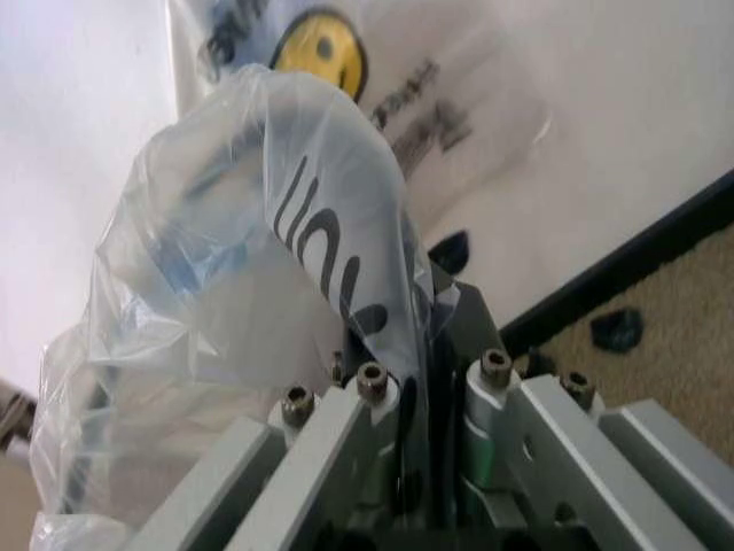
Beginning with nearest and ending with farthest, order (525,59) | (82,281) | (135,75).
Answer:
(525,59), (135,75), (82,281)

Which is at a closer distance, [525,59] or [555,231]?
[525,59]

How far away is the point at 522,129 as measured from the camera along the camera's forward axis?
1.222 feet

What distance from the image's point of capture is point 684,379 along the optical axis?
14.99 inches

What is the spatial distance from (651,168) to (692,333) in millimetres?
139

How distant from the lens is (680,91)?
1.164ft

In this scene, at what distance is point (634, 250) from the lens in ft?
1.450

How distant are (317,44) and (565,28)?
22.9 cm

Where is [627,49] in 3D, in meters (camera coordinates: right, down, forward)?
(0.244, -0.158, 0.341)

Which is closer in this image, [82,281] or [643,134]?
[643,134]

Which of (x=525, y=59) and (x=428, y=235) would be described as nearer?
(x=525, y=59)

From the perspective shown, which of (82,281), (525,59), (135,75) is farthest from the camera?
(82,281)

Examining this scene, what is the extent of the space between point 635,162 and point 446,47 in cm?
23.2

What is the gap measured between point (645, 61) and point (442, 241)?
0.235 meters

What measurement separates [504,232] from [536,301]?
0.102 meters

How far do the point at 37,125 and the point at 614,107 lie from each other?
638mm

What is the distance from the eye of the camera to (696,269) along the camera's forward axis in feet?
1.372

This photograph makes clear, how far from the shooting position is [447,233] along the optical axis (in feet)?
1.506

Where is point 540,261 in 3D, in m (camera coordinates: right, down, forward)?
(0.223, -0.016, 0.467)

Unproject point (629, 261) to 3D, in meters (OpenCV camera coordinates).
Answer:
(0.322, -0.015, 0.449)

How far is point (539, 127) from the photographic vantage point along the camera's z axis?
14.60 inches

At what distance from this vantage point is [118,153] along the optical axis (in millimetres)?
445

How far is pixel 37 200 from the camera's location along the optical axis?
1.612 feet
